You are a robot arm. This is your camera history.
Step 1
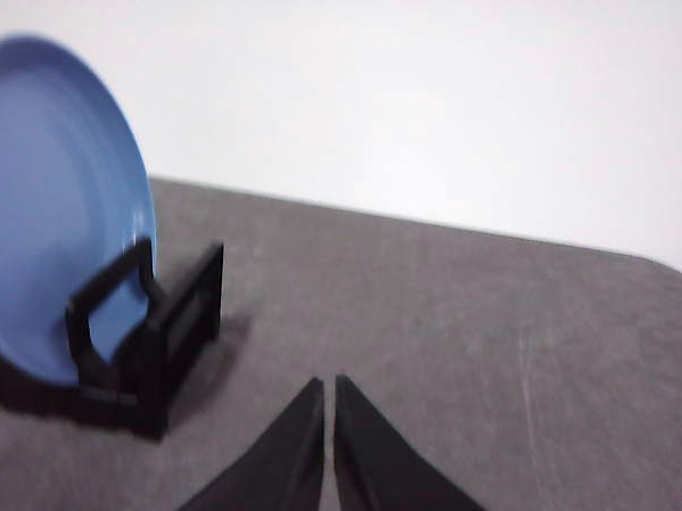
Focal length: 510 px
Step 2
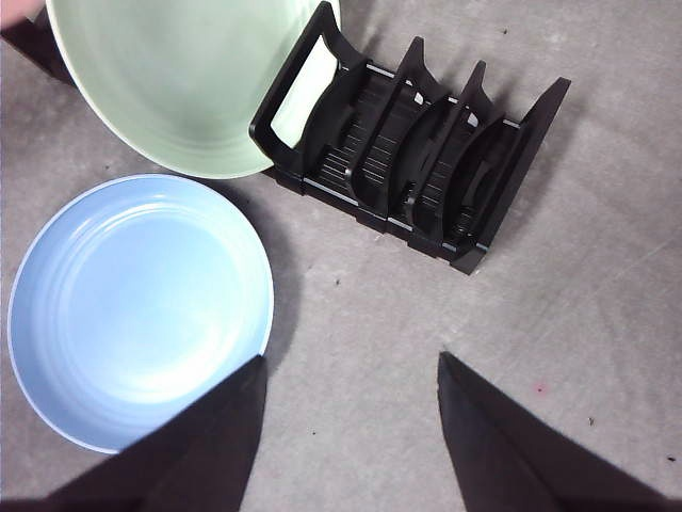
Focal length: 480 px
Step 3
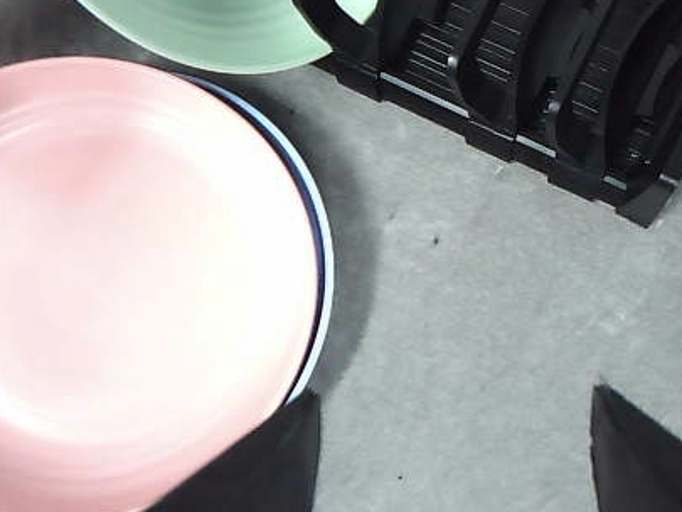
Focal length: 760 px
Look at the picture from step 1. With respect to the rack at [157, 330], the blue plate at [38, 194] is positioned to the left in the frame.
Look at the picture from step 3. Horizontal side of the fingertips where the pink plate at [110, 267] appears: left
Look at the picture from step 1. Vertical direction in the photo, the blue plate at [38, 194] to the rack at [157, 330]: down.
